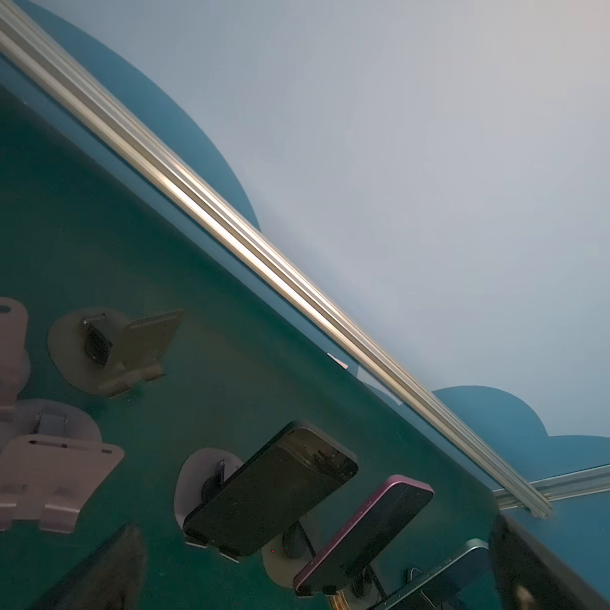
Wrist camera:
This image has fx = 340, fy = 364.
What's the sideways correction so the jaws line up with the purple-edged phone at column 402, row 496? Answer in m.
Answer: For the purple-edged phone at column 402, row 496: 0.078 m right.
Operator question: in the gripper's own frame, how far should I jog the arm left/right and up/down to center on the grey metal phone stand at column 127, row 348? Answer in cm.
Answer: The gripper should go 14.7 cm left and 4.1 cm down.
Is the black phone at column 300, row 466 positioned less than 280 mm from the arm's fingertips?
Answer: Yes
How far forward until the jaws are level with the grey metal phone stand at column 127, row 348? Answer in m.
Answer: About 0.180 m, forward only.
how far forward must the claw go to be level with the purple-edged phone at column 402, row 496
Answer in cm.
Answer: The purple-edged phone at column 402, row 496 is 14.5 cm ahead.
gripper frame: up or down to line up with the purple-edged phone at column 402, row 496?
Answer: In the gripper frame, the vertical direction toward the purple-edged phone at column 402, row 496 is down.
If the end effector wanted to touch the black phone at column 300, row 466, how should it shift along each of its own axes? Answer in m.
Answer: The TCP reaches the black phone at column 300, row 466 after a tool-frame translation of 0.009 m left, 0.104 m down and 0.124 m forward.
